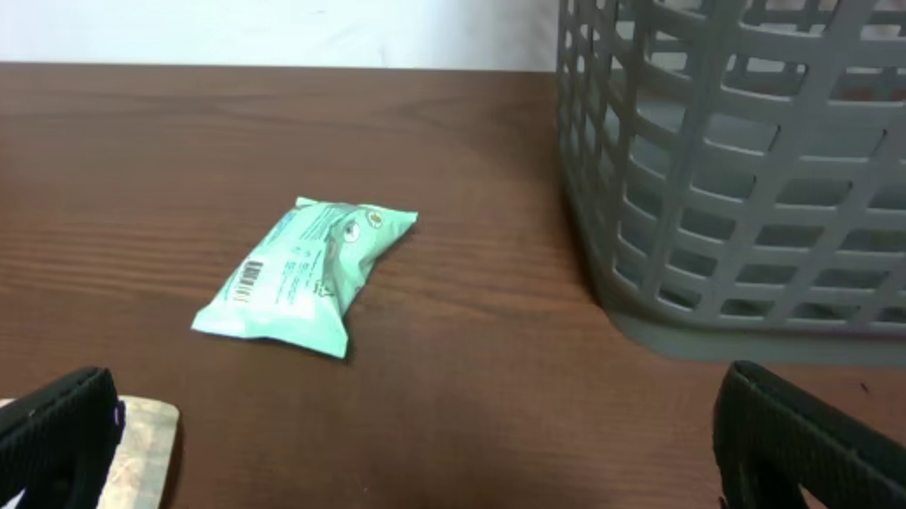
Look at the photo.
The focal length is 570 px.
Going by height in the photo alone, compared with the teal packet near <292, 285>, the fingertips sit lower.
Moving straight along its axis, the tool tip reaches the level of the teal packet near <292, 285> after 6.9 in.
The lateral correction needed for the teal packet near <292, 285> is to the left.
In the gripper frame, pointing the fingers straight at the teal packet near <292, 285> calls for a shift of 1.9 in to the left and 3.8 in down.
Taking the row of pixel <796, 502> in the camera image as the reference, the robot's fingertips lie above it.
